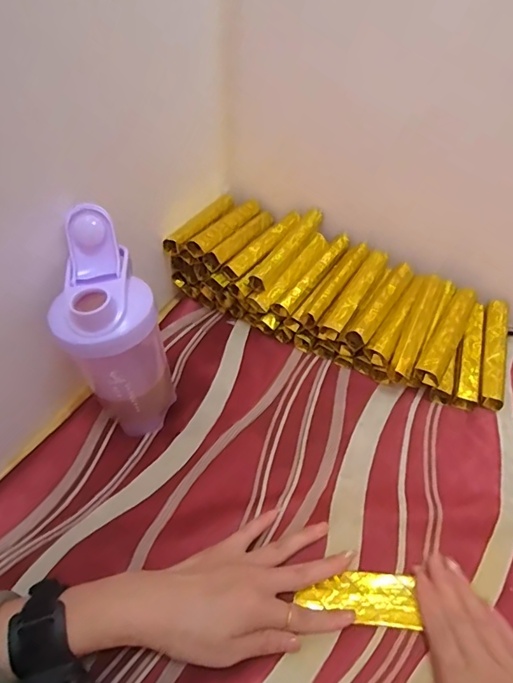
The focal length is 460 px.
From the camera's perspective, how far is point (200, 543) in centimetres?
39.1

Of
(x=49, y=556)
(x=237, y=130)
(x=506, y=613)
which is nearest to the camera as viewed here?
(x=506, y=613)

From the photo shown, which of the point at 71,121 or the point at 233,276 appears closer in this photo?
the point at 71,121

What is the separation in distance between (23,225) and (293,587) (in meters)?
0.395

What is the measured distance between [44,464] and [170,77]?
413 millimetres

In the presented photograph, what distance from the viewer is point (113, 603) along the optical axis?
314 mm

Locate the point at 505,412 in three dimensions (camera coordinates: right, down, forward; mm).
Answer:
(250, 71, 463)

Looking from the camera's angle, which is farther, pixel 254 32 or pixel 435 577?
pixel 254 32

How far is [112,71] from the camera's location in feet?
1.384

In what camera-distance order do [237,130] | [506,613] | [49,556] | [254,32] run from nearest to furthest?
1. [506,613]
2. [49,556]
3. [254,32]
4. [237,130]

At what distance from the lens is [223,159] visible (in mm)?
594

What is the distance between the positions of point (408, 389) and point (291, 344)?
0.457ft

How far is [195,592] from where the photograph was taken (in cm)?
32.8

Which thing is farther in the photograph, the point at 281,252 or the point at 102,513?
the point at 281,252

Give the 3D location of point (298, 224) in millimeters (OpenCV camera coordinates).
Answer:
(51, -144, 567)

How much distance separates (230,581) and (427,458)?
21.3 cm

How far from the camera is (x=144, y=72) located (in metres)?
0.454

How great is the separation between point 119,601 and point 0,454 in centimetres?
19.8

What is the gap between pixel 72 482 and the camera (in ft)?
1.434

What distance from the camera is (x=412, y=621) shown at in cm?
34.7

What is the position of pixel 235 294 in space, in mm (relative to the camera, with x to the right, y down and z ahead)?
(-25, -57, 551)

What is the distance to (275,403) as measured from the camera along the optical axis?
49.0 centimetres

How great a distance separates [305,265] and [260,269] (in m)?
0.071
